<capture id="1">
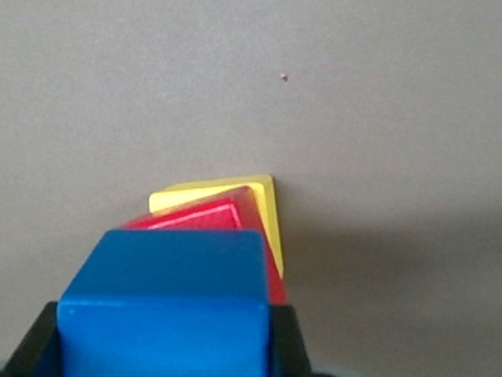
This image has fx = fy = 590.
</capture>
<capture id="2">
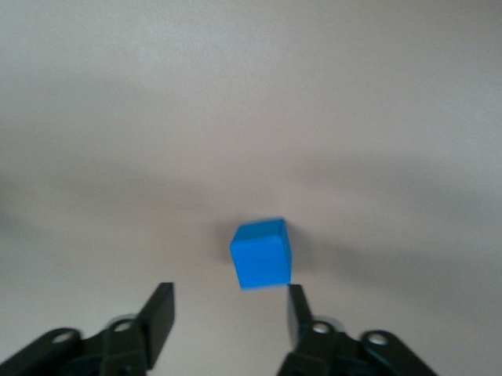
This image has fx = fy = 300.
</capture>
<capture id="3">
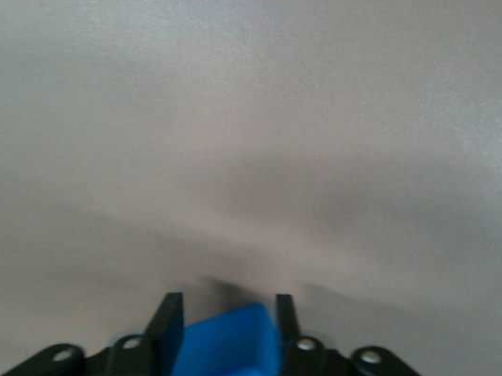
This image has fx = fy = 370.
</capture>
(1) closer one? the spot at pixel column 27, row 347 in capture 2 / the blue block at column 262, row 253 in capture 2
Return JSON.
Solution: {"value": "spot at pixel column 27, row 347 in capture 2"}
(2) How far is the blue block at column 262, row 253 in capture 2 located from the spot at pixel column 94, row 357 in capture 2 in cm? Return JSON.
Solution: {"value_cm": 15.7}
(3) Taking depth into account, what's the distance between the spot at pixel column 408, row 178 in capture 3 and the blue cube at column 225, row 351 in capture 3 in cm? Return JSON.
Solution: {"value_cm": 10.9}
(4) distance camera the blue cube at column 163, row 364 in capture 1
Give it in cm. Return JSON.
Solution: {"value_cm": 13.2}
